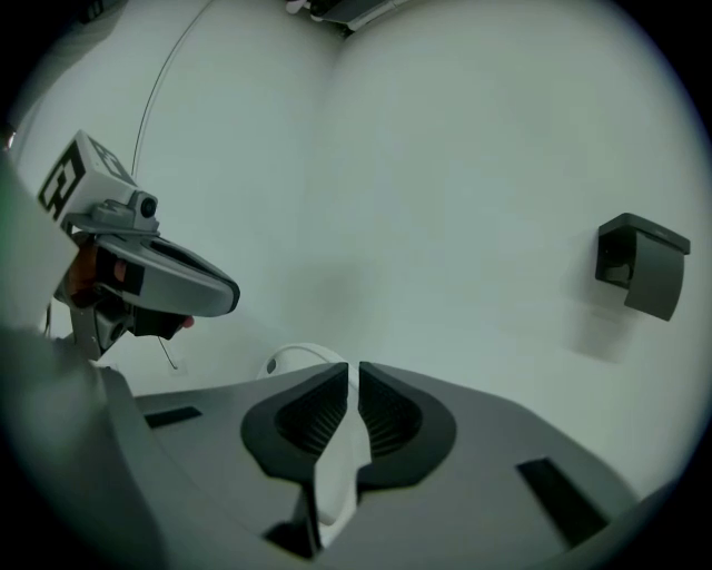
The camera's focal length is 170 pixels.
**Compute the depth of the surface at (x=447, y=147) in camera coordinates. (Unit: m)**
0.322 m

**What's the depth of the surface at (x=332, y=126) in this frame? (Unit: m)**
0.634 m

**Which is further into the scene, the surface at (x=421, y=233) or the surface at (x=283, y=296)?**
The surface at (x=283, y=296)

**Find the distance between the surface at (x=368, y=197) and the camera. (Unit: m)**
0.504 m

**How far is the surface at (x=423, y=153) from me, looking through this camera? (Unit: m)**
0.369 m

